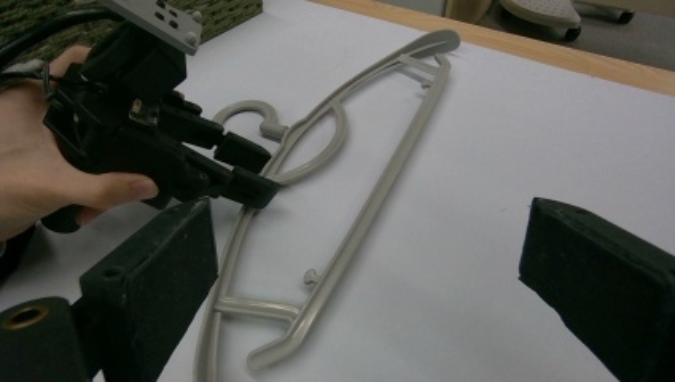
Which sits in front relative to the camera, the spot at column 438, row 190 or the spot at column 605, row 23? spot at column 438, row 190
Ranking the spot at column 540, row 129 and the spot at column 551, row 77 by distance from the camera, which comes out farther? spot at column 551, row 77
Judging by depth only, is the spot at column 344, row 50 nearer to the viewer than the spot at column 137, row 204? no
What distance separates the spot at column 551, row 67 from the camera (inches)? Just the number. 14.4
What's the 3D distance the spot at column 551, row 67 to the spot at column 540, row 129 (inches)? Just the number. 4.3
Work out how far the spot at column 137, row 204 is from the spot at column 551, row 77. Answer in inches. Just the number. 16.1
